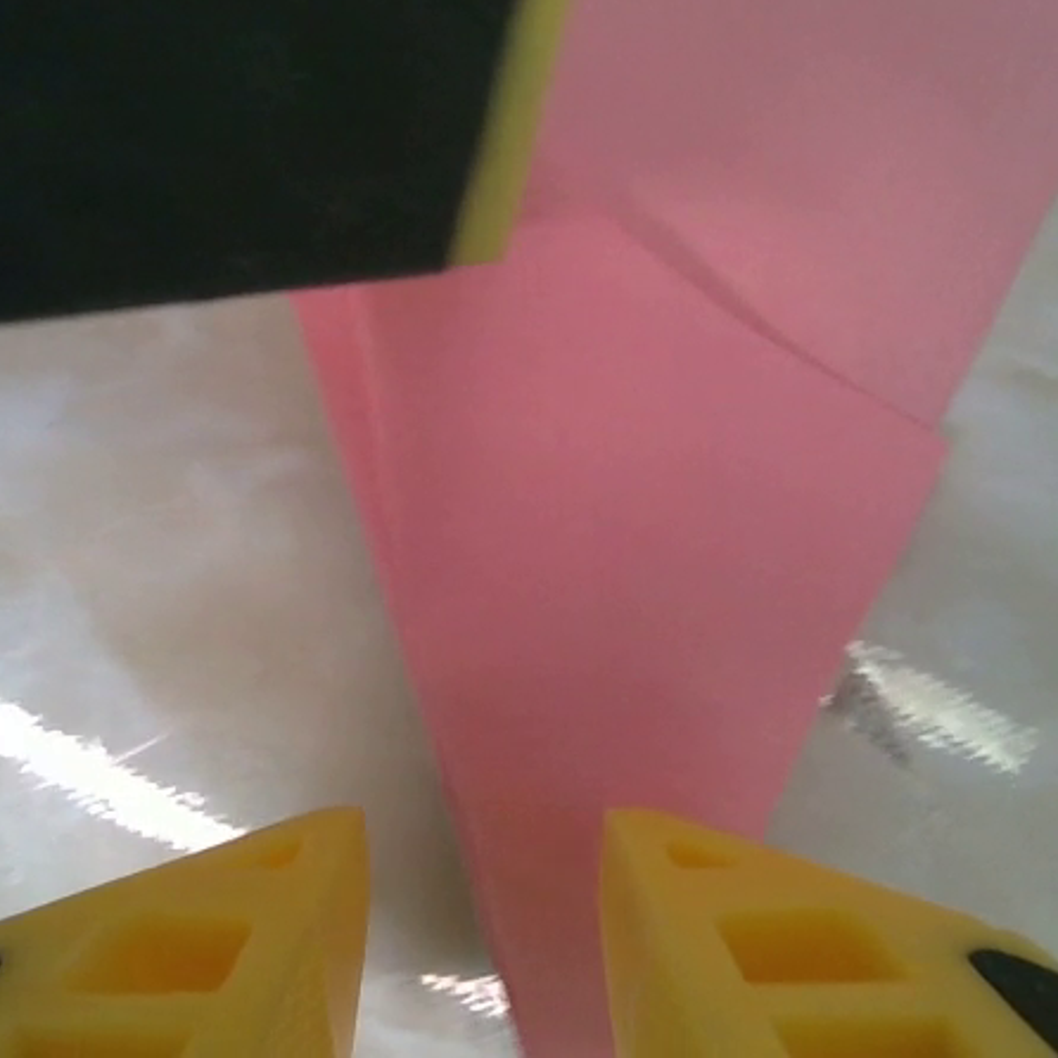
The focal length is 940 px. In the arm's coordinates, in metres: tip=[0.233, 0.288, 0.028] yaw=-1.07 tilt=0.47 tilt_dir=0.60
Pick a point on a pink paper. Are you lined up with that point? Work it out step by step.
Pink paper: pixel (646, 518)
Where the gripper would land: (492, 799)
Error right in the picture: about 0.017 m
Error up in the picture: about 0.034 m
Picture right, in the arm's axes = (cos(yaw), sin(yaw)) = (cos(-1.07), sin(-1.07)) = (0.480, -0.877)
Picture up, in the arm's axes = (-sin(yaw), cos(yaw)) = (0.877, 0.480)
Move = error right * picture right + error up * picture up = 0.017 * (0.480, -0.877) + 0.034 * (0.877, 0.480) = (0.038, 0.001) m
Target = tip + move = (0.233, 0.288) + (0.038, 0.001) = (0.271, 0.289) m
Length of the move = sqrt(0.038^2 + 0.001^2) = 0.038 m
Lined up (within 0.02 m)? 0.038 >= 0.02, so no
